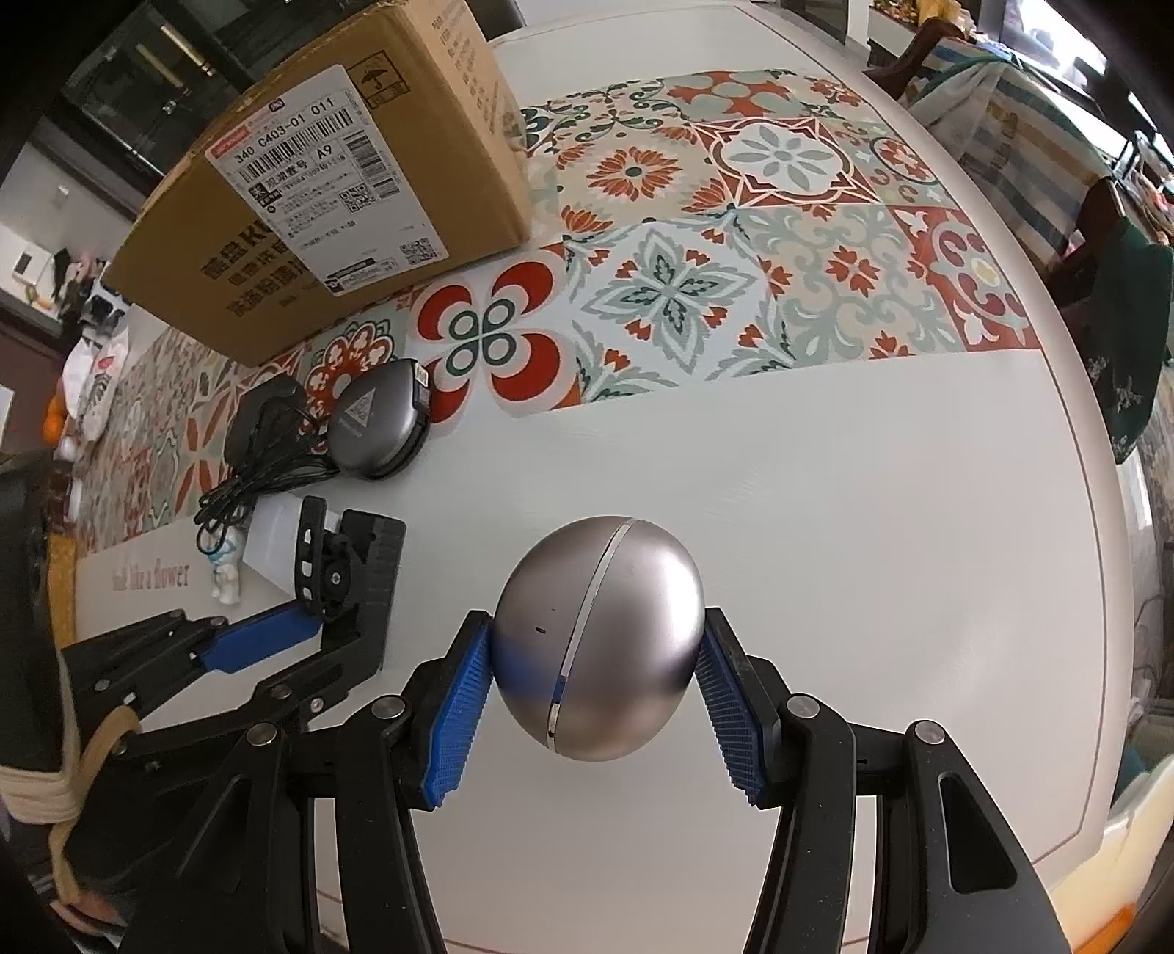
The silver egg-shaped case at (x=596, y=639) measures 50 mm across.
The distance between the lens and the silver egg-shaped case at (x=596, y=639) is 95 mm.
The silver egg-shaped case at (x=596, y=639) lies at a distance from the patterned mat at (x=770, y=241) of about 198 mm.
